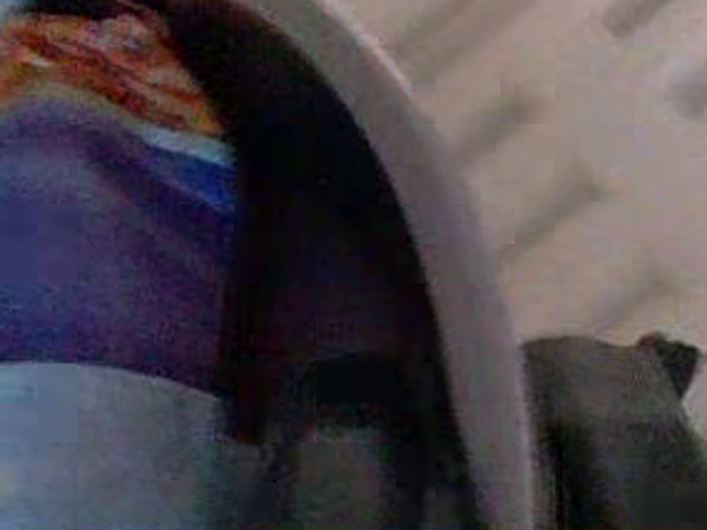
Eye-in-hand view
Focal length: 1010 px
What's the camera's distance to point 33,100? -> 108 millimeters
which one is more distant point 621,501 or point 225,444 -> point 225,444
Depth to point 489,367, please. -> 76 millimeters
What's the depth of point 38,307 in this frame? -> 96 millimeters
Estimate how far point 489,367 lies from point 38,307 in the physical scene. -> 45 millimeters
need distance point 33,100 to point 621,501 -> 75 millimeters
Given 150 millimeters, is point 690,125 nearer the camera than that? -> no
